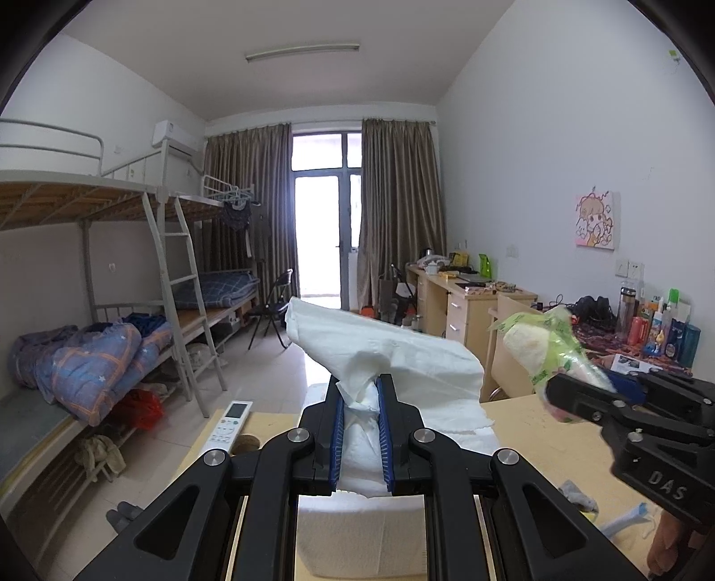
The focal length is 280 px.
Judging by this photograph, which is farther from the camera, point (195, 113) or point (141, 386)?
point (195, 113)

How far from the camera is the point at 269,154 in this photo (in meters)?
3.157

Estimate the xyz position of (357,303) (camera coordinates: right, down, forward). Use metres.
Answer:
(-0.024, -0.110, 3.773)

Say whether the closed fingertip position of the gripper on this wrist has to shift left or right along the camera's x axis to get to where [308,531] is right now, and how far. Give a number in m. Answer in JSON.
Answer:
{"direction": "left", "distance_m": 0.060}

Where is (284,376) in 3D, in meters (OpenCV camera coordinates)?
(-0.597, 0.528, 2.121)

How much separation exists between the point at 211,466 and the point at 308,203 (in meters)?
3.828

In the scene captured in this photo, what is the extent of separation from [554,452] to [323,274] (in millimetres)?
3597

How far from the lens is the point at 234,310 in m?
2.962

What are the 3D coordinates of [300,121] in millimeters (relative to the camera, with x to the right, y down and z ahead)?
(-820, -2634, 3105)

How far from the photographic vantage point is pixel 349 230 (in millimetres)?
3603

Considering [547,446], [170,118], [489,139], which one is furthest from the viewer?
[170,118]

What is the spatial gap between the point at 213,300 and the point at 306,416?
9.643 feet

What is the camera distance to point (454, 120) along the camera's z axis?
2.576 m

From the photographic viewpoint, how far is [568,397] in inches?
4.37

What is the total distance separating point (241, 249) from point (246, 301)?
0.829 metres

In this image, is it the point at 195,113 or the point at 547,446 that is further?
the point at 195,113

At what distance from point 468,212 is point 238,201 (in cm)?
242.6

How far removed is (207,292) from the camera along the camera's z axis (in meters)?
2.774

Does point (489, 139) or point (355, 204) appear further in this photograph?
point (355, 204)

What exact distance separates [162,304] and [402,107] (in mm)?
3773

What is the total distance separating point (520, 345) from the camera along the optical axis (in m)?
0.145

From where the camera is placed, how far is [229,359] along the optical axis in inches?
94.35

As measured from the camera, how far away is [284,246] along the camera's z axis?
11.367ft

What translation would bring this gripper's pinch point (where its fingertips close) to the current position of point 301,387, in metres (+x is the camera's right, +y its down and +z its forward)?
(-0.431, 0.536, 1.846)

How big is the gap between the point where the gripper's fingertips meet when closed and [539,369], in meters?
0.105

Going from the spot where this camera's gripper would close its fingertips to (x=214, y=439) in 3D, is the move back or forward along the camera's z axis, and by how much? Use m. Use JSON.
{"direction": "forward", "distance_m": 0.248}

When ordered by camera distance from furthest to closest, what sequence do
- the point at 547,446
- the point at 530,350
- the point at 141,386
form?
the point at 141,386 > the point at 547,446 > the point at 530,350
